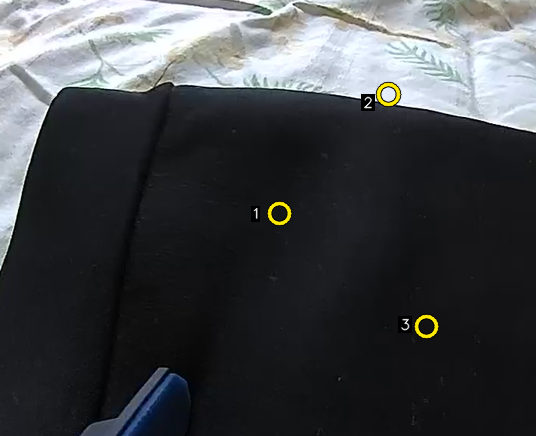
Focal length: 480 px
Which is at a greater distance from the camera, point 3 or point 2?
Point 2 sits farther back.
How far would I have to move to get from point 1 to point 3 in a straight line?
Straight line: 5.1 cm.
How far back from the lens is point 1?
About 13.5 cm from the camera.
